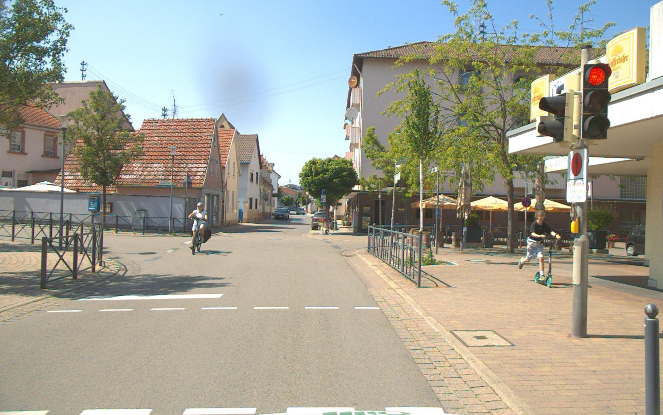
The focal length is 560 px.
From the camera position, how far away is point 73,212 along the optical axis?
34775 millimetres

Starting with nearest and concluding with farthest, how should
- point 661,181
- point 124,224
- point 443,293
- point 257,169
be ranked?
point 443,293 < point 661,181 < point 124,224 < point 257,169

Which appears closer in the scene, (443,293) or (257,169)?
(443,293)

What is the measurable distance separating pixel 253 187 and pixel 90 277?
4892 centimetres

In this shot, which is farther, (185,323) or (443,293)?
(443,293)

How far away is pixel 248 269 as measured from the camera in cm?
1433

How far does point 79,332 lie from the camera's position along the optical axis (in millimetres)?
6727

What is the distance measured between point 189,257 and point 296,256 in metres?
3.52

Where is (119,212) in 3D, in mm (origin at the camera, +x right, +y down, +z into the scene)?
(-13287, 505, 34115)

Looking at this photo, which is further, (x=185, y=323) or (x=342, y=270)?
(x=342, y=270)

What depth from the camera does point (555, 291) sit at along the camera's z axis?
9.93 m

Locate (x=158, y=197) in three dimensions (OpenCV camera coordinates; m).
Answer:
(-10.70, -0.36, 33.46)

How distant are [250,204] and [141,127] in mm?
18223

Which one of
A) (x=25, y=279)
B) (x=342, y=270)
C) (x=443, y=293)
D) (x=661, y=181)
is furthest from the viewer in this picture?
(x=342, y=270)

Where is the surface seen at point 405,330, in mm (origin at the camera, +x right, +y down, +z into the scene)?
(836, 1472, 6808)

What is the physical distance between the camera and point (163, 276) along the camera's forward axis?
43.4ft

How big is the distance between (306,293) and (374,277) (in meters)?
3.02

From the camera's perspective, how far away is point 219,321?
288 inches

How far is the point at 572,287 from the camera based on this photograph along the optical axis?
10.3m

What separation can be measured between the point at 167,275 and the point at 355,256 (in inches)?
329

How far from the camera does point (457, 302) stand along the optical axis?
28.5ft

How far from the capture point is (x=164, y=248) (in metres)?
21.7

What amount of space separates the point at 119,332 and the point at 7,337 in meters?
1.26
